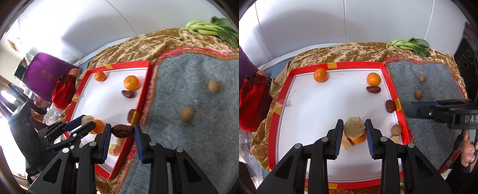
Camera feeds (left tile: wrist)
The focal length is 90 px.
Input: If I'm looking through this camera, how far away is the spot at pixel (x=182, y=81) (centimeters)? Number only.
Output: 14.0
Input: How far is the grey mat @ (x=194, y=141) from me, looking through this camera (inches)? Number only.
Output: 3.9
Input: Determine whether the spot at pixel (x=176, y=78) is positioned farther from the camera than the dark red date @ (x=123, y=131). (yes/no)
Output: Yes.
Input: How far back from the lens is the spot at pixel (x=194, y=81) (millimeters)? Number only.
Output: 125
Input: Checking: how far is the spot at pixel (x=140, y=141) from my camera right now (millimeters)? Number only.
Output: 84
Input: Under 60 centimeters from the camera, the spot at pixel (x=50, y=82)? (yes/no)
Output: Yes.
